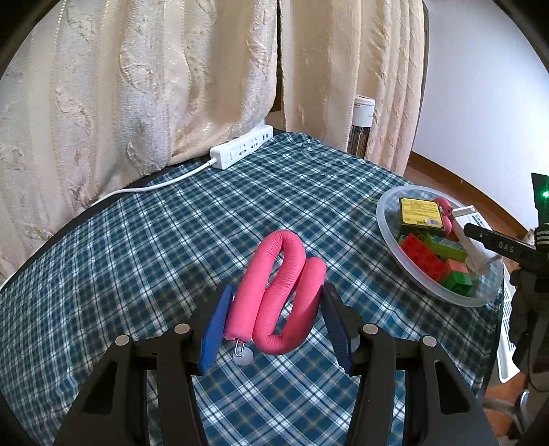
the bent pink foam roller physical width: 1.8 inches.
the white power strip near (229, 152) depth (from camera): 15.3 inches.
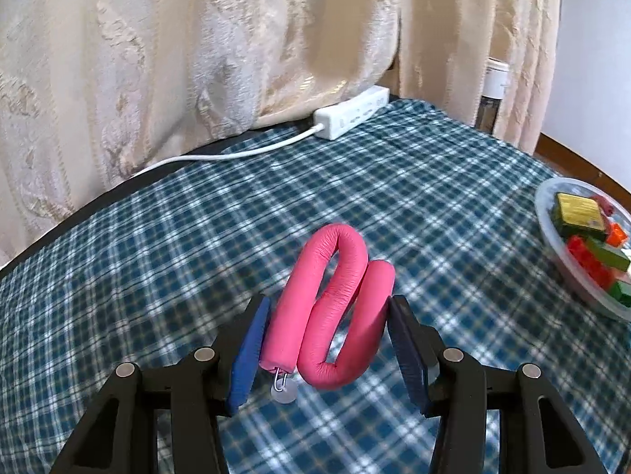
the bent pink foam roller depth (from camera): 4.2 inches.
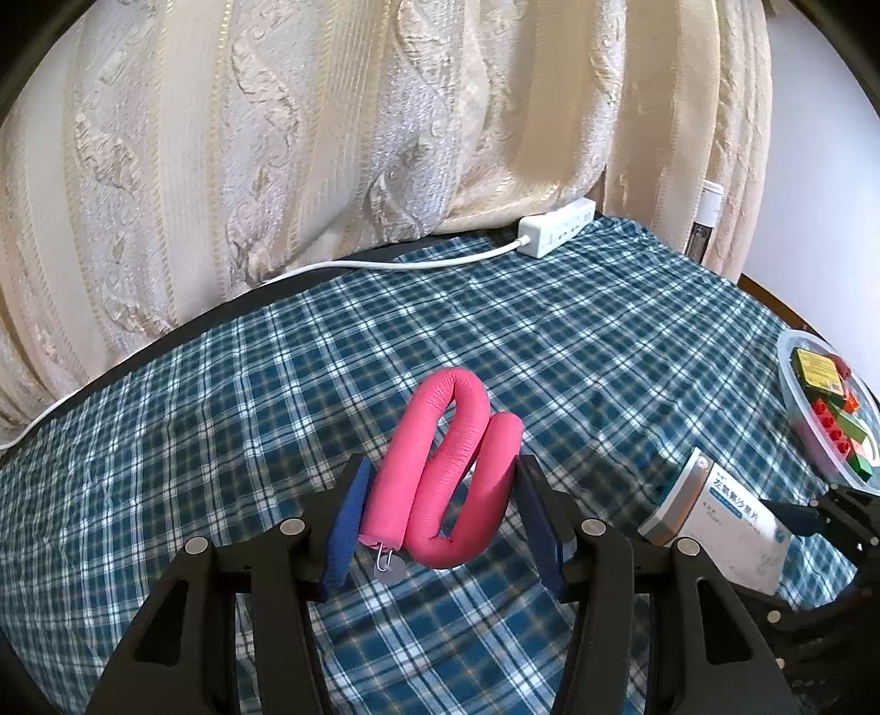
the blue plaid cloth depth (from camera): 9.6 inches.
